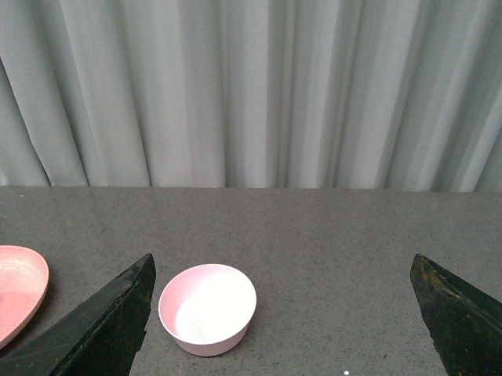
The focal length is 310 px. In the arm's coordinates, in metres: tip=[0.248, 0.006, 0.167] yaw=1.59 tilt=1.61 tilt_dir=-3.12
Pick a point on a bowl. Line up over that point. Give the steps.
Bowl: pixel (208, 308)
Going straight down, the gripper lands: below the picture
Gap right in the picture ≈ -0.074 m
Gap up in the picture ≈ 0.232 m
Picture right, in the arm's axes = (cos(yaw), sin(yaw)) = (cos(1.59), sin(1.59)) = (-0.019, 1.000)
Picture up, in the arm's axes = (-sin(yaw), cos(yaw)) = (-1.000, -0.019)
Move = gap right * picture right + gap up * picture up = -0.074 * (-0.019, 1.000) + 0.232 * (-1.000, -0.019) = (-0.231, -0.078) m
New position = tip + move = (0.248, 0.006) + (-0.231, -0.078) = (0.017, -0.072) m
Distance to move = sqrt((-0.231)^2 + (-0.078)^2) = 0.244 m
Already lined up (within 0.02 m)? 0.244 >= 0.02, so no
